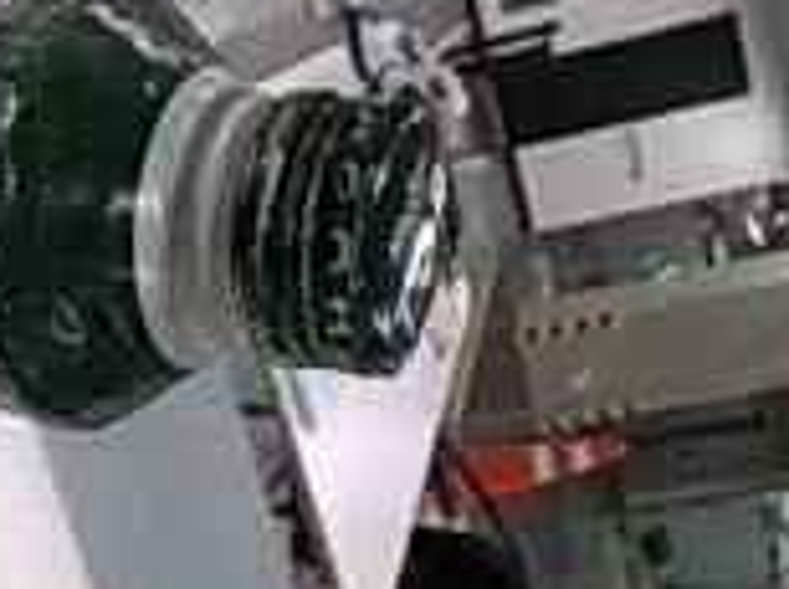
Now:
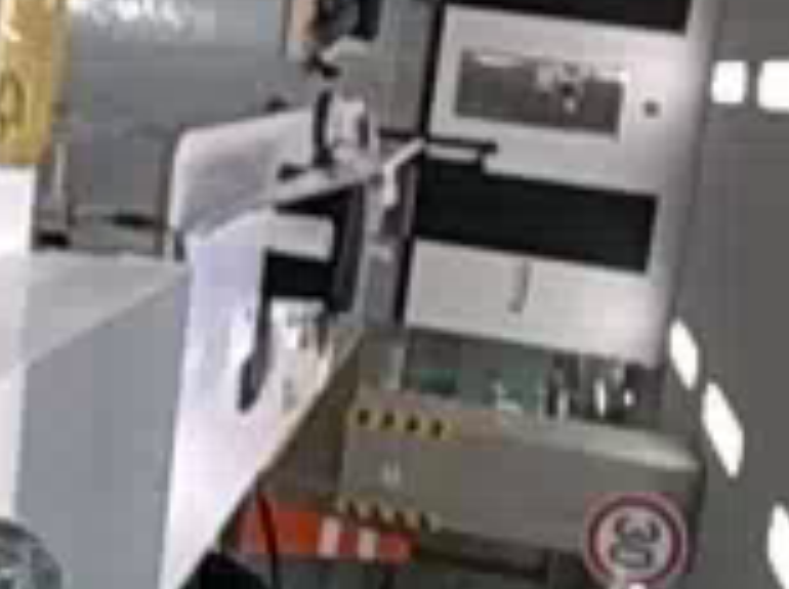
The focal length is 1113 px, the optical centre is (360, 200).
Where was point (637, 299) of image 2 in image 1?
[753, 120]
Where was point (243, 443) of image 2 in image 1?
[403, 404]
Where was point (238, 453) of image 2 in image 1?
[402, 418]
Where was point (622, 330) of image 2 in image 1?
[749, 155]
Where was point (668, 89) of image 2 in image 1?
out of view
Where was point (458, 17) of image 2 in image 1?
out of view
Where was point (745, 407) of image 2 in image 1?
out of view
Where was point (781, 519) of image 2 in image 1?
out of view
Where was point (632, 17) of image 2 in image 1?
out of view
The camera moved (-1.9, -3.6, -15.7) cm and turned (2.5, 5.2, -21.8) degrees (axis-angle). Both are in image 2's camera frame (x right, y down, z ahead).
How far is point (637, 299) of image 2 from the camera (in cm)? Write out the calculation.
In image 1: (753, 120)
Lens distortion: small
Without the rotation = (753, 120) rotated by (-2.5, -5.2, 21.8) degrees = (638, 298)
Disparity in x = 638 - 637 = 1 px, too small to triangulate
Depth by eye ≈ 1070.3 cm
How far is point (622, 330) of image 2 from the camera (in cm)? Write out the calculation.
In image 1: (749, 155)
Lens distortion: small
Without the rotation = (749, 155) rotated by (-2.5, -5.2, 21.8) degrees = (622, 328)
Disparity in y = 328 - 330 = -2 px, too small to triangulate
Depth by eye ≈ 1073.0 cm
